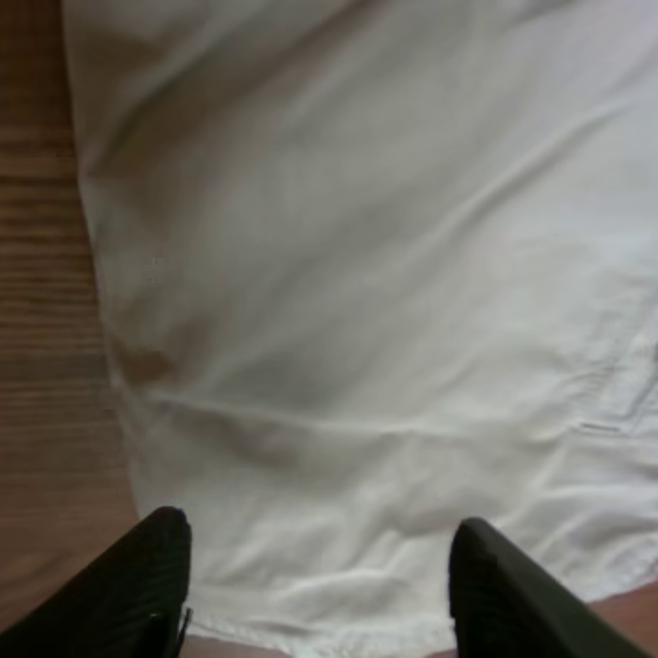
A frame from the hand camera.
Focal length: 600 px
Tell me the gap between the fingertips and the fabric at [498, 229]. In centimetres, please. 9.0 cm
